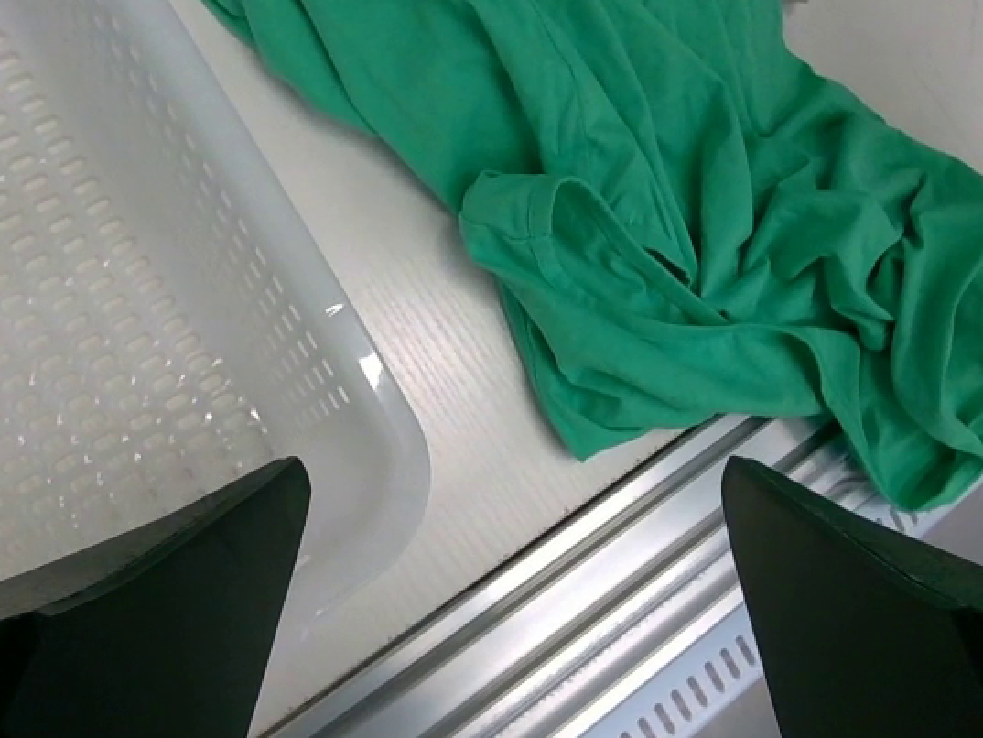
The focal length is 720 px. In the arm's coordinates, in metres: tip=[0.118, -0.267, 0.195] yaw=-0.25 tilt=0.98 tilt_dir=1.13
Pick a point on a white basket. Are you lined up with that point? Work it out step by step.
White basket: pixel (147, 334)
Going straight down, the gripper lands at: (409, 457)
Offset right in the picture ≈ -0.111 m
Offset up in the picture ≈ 0.052 m
Picture right, in the arm's axes = (cos(yaw), sin(yaw)) = (cos(-0.25), sin(-0.25)) = (0.969, -0.247)
Picture up, in the arm's axes = (-sin(yaw), cos(yaw)) = (0.247, 0.969)
Move = offset right × picture right + offset up × picture up = -0.111 × (0.969, -0.247) + 0.052 × (0.247, 0.969) = (-0.095, 0.078) m
New position = tip + move = (0.118, -0.267) + (-0.095, 0.078) = (0.023, -0.189) m
Distance to move = √((-0.095)² + 0.078²) = 0.123 m
Lined up (within 0.02 m)? 0.123 ≥ 0.02, so no
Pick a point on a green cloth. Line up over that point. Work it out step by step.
Green cloth: pixel (709, 237)
Going straight down, the gripper lands at: (409, 457)
Offset right in the picture ≈ 0.139 m
Offset up in the picture ≈ 0.104 m
Picture right, in the arm's axes = (cos(yaw), sin(yaw)) = (cos(-0.25), sin(-0.25)) = (0.969, -0.247)
Picture up, in the arm's axes = (-sin(yaw), cos(yaw)) = (0.247, 0.969)
Move = offset right × picture right + offset up × picture up = 0.139 × (0.969, -0.247) + 0.104 × (0.247, 0.969) = (0.160, 0.066) m
New position = tip + move = (0.118, -0.267) + (0.160, 0.066) = (0.278, -0.201) m
Distance to move = √(0.160² + 0.066²) = 0.173 m
Lined up already (within 0.02 m)? 0.173 ≥ 0.02, so no
